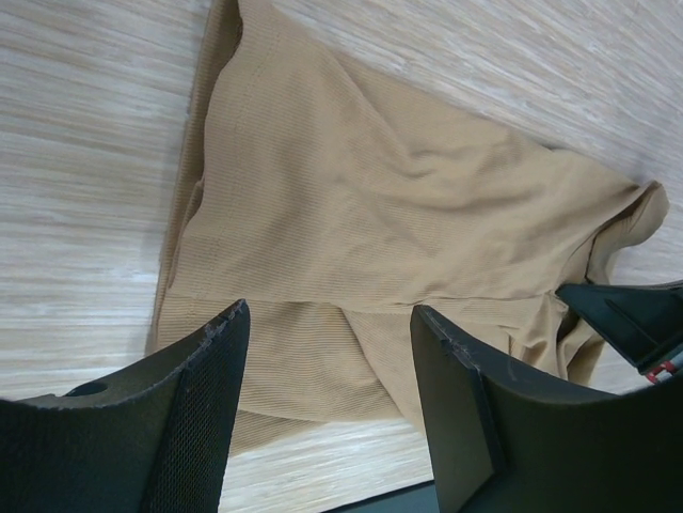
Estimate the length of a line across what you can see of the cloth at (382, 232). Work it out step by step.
Real span ≈ 22.6 cm
Endpoints: (290, 433), (443, 101)
Span in the image = √((443 − 290)² + (433 − 101)²) = 366 px
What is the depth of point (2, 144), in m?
0.153
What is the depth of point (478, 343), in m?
0.103
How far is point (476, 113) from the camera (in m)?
0.260
